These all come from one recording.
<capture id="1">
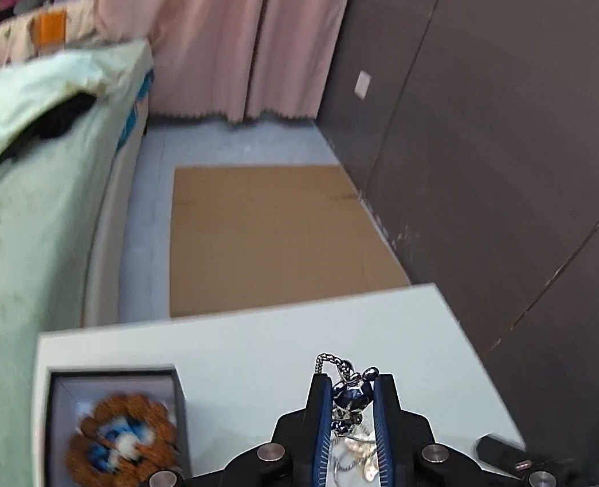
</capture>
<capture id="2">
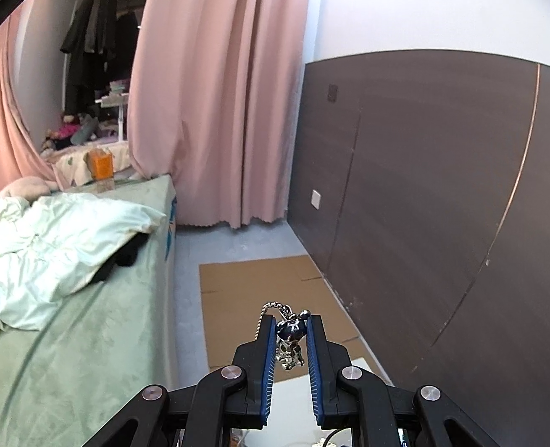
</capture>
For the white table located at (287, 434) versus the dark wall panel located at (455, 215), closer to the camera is the white table.
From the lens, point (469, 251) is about 566 mm away.
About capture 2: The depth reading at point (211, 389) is 62 mm.
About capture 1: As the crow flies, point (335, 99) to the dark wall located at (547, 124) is 1105 mm.
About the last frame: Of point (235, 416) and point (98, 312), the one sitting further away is point (98, 312).
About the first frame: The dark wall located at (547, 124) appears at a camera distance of 551 mm.
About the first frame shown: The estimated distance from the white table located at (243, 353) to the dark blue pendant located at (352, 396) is 209 mm.
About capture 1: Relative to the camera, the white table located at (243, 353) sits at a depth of 308 mm.
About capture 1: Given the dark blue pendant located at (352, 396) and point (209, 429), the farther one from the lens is point (209, 429).
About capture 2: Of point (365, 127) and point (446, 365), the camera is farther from point (365, 127).
